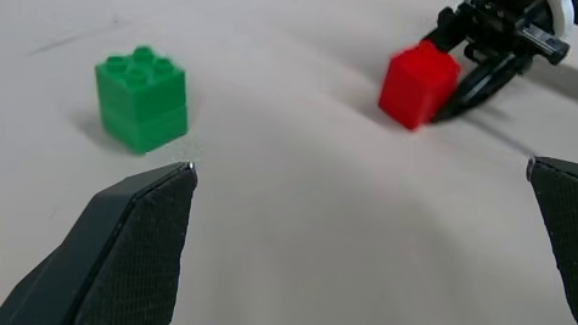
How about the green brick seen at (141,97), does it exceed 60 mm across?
no
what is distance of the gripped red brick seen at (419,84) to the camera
It's roughly 273 mm from the lens.
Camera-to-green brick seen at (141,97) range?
That's 223 mm.
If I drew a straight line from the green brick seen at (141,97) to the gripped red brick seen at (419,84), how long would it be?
149 mm
